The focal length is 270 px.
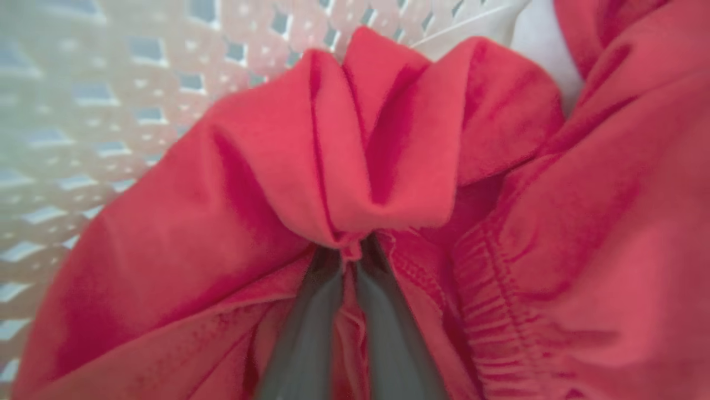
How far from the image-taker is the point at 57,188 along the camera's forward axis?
0.077 m

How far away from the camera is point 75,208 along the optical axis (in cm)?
8.8
